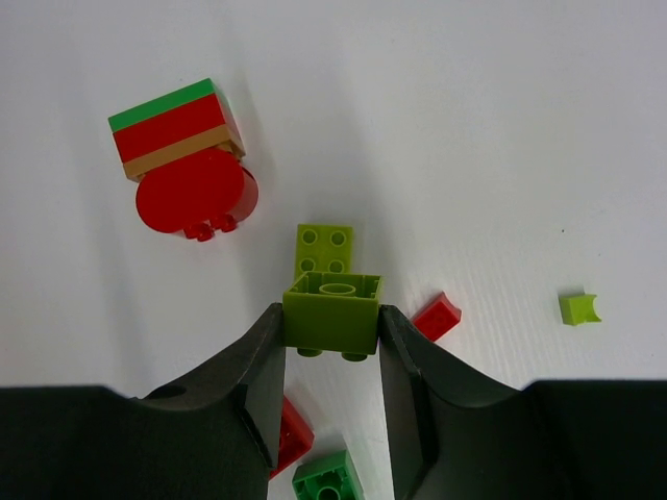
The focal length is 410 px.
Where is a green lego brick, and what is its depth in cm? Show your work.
Location: (329, 307)
Edge pixels: (283, 311), (376, 319)
Span in the image = √((376 − 283)² + (319 − 311)²) = 93 px
Physical span ≈ 3.1 cm
Distance from the camera = focal length × physical span ÷ span in the image = 410 × 3.1 ÷ 93 = 13.7 cm
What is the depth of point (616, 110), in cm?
24.4
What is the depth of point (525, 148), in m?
0.246
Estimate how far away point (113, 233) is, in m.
0.258
